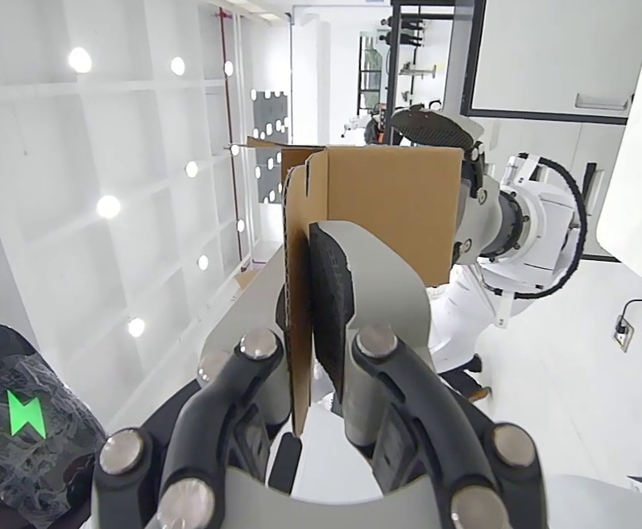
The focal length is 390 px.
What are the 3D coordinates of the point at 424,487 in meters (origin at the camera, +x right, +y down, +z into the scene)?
(0.017, 0.037, 0.063)

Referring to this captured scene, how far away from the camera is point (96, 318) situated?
190.13 inches

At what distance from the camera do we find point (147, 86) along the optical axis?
5.388 m

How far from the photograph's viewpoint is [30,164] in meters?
4.098

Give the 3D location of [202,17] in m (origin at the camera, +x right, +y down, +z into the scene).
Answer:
(-2.032, -4.158, 6.375)

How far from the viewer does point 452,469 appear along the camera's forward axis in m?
0.063

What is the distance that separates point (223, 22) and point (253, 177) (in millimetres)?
2855

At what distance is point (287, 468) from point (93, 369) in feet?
17.322

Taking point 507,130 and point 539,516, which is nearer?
point 539,516

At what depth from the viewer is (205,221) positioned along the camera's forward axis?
6565mm

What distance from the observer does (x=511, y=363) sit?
2.967m

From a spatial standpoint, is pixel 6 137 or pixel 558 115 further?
pixel 6 137

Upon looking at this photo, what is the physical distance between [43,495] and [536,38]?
1169 millimetres

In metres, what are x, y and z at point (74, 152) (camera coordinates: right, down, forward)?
(-2.894, -1.298, 4.555)

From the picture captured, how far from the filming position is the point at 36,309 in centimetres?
420.7

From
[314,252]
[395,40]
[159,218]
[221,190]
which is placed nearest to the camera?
[314,252]

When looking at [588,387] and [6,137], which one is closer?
[588,387]

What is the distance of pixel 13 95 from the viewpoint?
387.9 centimetres

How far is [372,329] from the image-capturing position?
87 millimetres

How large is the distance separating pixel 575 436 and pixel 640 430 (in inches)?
21.28

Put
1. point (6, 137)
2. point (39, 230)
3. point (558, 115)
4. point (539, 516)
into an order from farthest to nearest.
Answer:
point (39, 230), point (6, 137), point (558, 115), point (539, 516)

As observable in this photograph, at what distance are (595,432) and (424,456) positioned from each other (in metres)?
2.259

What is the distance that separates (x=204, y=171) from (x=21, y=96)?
2.818m
